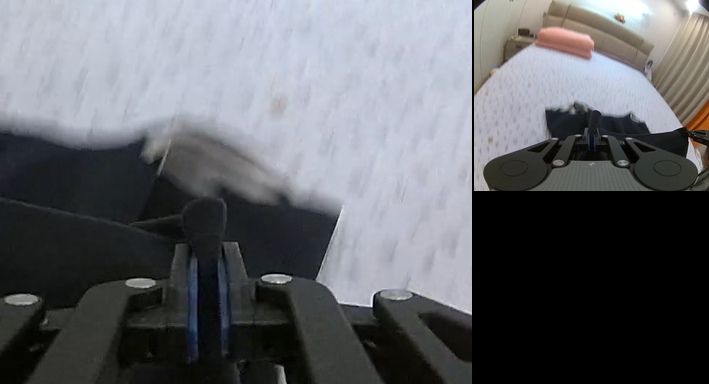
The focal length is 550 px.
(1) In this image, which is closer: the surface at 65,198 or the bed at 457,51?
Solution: The surface at 65,198.
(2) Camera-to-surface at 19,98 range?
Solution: 519 millimeters.
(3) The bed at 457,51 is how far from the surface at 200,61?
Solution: 360 millimeters.
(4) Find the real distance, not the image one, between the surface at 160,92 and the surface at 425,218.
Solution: 292 millimeters.
